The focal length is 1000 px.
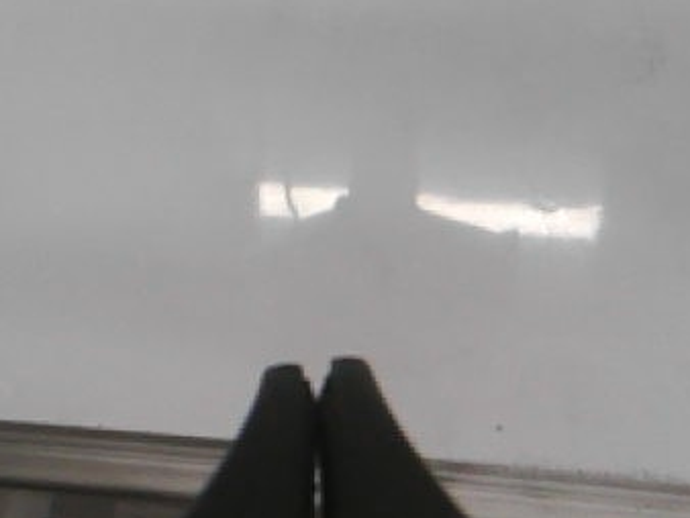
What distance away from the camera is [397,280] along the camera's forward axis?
1.049 feet

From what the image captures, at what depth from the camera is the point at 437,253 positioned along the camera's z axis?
31.9 centimetres

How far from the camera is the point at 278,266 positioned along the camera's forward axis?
1.049 feet

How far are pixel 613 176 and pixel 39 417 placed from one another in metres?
0.198

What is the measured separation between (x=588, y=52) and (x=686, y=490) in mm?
139

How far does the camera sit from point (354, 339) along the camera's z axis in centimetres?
32.2

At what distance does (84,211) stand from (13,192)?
0.078 feet

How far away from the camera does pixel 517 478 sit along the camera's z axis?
32.3 cm

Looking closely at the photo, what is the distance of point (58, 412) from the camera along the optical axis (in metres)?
0.326

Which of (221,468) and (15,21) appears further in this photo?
(15,21)

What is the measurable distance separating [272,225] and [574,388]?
0.354ft

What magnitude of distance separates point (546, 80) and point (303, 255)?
0.094 m

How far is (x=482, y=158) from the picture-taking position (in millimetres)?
315

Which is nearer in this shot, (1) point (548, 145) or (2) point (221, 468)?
(2) point (221, 468)

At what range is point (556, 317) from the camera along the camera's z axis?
320 mm

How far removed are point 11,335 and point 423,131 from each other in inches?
5.80

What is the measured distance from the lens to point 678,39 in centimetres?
30.8

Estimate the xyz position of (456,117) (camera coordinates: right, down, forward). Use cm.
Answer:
(3.5, -4.5, 31.3)

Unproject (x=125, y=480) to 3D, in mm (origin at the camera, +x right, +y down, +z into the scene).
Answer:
(-69, 69, 320)

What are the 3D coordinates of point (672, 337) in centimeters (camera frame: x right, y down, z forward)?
(10.2, 2.4, 32.0)
